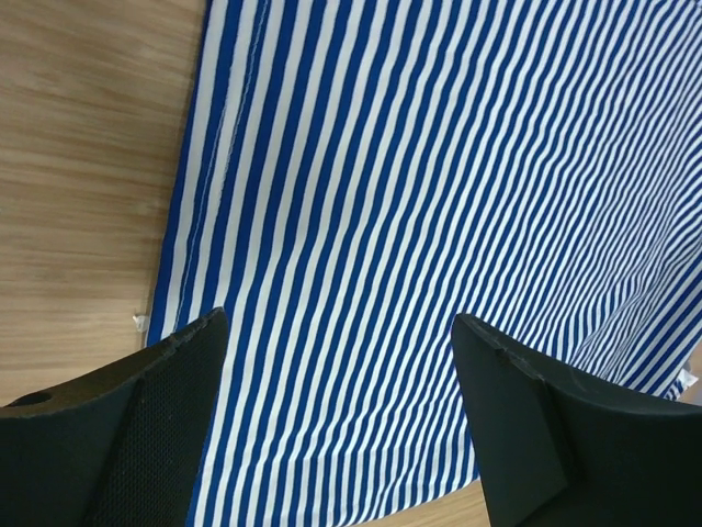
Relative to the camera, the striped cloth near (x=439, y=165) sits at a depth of 205mm.
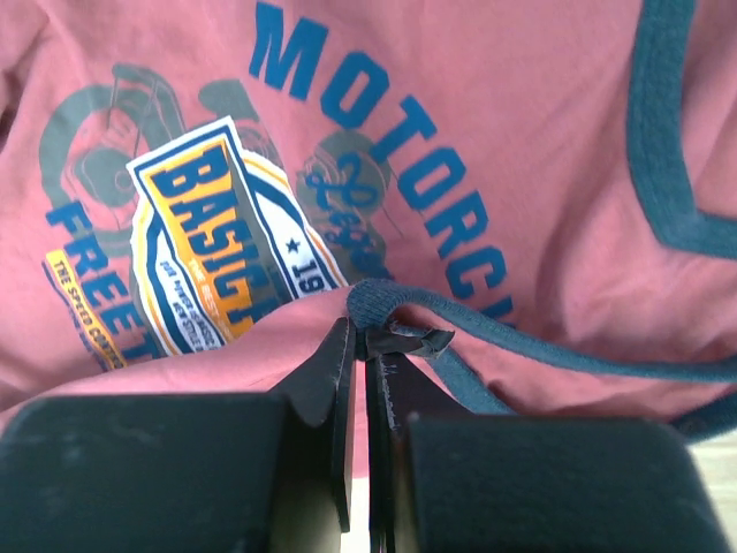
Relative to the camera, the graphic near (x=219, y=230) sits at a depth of 223mm.
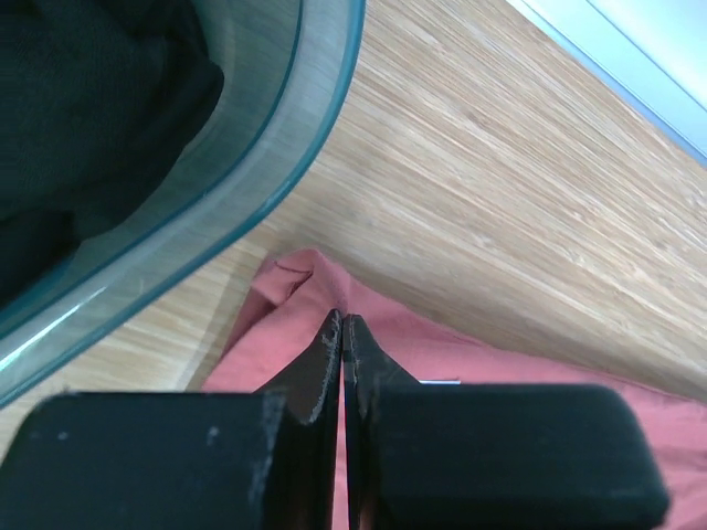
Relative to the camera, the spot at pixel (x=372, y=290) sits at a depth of 211mm.
